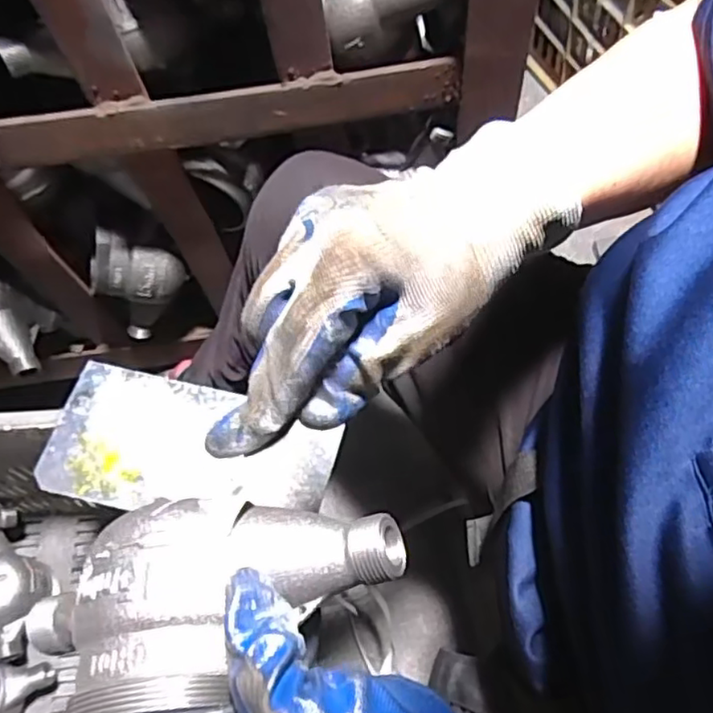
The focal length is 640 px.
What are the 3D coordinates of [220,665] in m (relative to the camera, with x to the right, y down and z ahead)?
(-0.046, 0.106, 0.217)

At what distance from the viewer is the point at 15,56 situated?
464 mm

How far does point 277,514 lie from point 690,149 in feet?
0.879

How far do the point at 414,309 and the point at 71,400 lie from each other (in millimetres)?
444

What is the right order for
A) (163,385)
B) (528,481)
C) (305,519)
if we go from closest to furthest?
(305,519), (528,481), (163,385)

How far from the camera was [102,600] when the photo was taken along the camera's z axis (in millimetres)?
232

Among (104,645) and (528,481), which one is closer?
(104,645)

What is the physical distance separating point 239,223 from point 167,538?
41.9cm

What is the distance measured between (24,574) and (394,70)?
0.634 m

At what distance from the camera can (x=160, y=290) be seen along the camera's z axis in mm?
662

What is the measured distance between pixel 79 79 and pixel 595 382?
1.323 feet

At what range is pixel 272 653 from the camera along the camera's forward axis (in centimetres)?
20.1

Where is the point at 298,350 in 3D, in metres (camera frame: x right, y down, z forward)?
(-0.020, -0.001, 0.237)

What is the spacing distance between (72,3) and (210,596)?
0.370 meters

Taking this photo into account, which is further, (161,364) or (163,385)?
(161,364)

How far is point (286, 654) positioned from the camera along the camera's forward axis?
19.9cm

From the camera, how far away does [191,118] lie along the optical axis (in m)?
0.503

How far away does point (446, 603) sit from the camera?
0.735 meters

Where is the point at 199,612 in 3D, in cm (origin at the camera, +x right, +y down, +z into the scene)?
(-5.4, 9.1, 22.7)

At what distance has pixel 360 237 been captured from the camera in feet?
0.751

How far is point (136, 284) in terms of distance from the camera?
25.65 inches

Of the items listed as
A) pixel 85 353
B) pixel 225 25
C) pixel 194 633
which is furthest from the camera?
pixel 85 353

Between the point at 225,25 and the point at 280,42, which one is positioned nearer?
the point at 280,42
